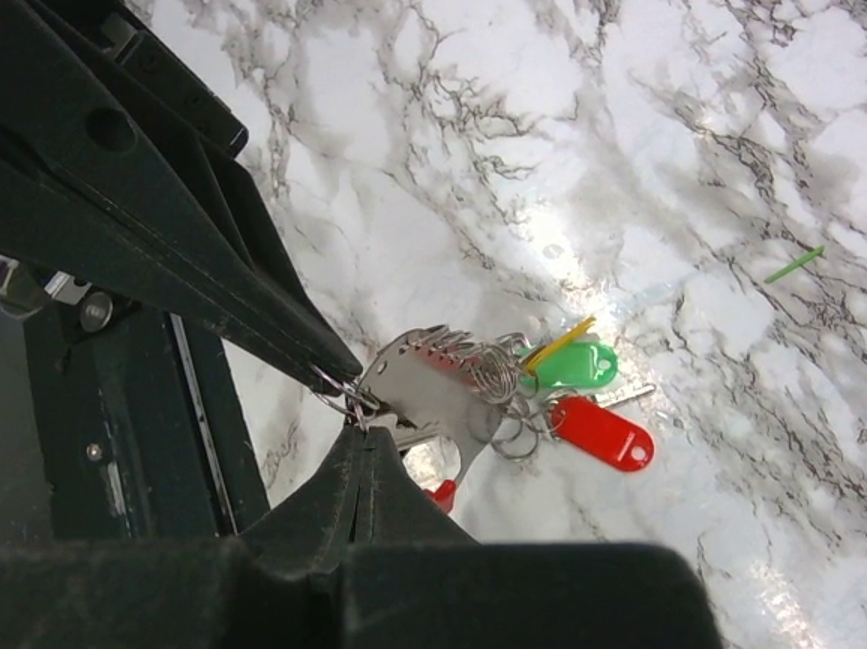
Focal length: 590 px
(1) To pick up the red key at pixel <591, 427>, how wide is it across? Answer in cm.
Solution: Approx. 2.2 cm.
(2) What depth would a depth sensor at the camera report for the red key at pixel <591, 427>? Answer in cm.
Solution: Approx. 27.4 cm.
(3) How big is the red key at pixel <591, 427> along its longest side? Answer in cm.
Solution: Approx. 4.8 cm.
